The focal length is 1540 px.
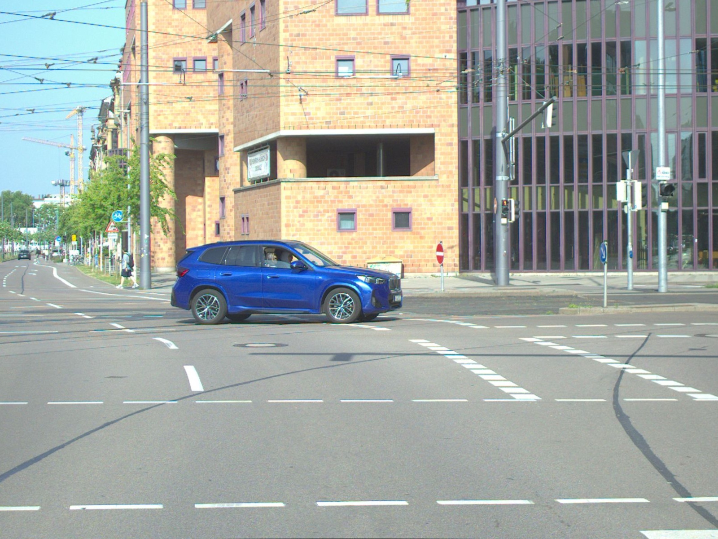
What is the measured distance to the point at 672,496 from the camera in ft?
31.0

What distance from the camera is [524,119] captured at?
193ft

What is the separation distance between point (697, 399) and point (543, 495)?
21.5 ft

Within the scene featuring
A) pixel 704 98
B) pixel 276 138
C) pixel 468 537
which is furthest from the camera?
pixel 276 138

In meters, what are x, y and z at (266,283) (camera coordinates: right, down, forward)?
(-1.78, 0.27, 29.51)

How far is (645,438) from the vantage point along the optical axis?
40.4 ft

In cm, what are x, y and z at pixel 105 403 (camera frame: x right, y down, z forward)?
(-242, 127, 1463)

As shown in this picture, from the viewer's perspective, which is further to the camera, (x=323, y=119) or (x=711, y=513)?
(x=323, y=119)

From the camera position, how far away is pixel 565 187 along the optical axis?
214 ft

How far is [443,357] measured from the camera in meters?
20.4

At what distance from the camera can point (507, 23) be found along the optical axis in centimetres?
6620

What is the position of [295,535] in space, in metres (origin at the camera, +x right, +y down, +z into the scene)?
(-0.34, 1.39, 8.10)

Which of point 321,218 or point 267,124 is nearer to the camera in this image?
point 321,218

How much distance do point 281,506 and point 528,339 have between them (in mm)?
15413

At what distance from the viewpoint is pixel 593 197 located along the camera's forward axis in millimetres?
64853

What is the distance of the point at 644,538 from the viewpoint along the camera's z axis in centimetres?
799

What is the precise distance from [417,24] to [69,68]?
3493cm

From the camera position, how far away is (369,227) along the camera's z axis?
6715 cm

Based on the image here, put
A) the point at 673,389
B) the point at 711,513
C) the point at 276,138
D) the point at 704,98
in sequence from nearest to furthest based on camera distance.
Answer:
the point at 711,513
the point at 673,389
the point at 704,98
the point at 276,138

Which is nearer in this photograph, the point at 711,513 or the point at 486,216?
the point at 711,513

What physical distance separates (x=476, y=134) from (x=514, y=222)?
9.52 m

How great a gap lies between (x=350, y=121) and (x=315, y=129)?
1.56 meters

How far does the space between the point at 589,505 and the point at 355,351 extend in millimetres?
12616
